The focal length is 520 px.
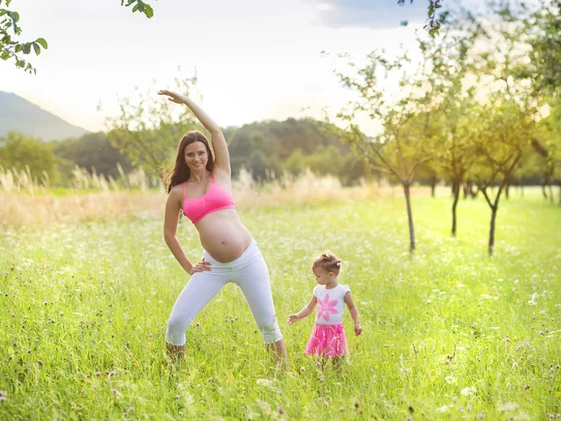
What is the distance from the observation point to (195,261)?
416 inches

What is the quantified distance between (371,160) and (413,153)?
2.98 metres

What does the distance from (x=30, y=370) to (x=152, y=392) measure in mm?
1099

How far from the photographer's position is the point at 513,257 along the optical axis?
1294 cm

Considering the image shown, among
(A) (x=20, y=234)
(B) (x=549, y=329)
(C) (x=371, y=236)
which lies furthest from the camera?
(C) (x=371, y=236)

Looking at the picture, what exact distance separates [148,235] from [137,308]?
314 inches

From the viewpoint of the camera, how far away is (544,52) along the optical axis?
1096 centimetres

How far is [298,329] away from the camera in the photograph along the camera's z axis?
5821mm

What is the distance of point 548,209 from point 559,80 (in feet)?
101

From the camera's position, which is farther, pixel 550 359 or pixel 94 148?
pixel 94 148

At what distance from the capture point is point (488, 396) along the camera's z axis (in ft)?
14.3

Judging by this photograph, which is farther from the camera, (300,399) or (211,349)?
(211,349)

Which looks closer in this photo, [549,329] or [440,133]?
[549,329]

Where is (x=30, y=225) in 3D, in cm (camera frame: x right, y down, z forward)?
(-670, 41, 1385)

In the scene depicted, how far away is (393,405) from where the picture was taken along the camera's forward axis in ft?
13.6

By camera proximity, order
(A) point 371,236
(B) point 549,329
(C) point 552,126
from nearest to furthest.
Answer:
(B) point 549,329 < (A) point 371,236 < (C) point 552,126

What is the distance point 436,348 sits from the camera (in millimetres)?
5448

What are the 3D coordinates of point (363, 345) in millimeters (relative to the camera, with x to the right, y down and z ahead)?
(850, 1392, 5322)

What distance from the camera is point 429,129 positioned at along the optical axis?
46.5 feet

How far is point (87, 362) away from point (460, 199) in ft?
157

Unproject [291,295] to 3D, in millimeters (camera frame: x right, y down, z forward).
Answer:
(157, 1205, 7332)

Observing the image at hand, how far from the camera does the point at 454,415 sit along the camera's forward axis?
12.3 feet

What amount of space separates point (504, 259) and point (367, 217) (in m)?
9.07
